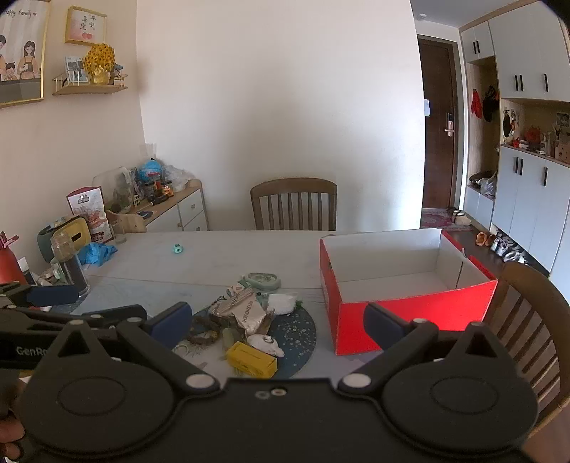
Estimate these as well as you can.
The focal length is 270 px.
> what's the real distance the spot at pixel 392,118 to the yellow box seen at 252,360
~133.9cm
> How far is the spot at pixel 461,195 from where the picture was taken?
Close to 258.7cm.
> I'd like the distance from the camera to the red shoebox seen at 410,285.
That's 51.3cm.
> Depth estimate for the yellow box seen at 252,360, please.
Its depth is about 35.1cm.
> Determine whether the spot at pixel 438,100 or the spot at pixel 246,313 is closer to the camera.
I'd say the spot at pixel 246,313.
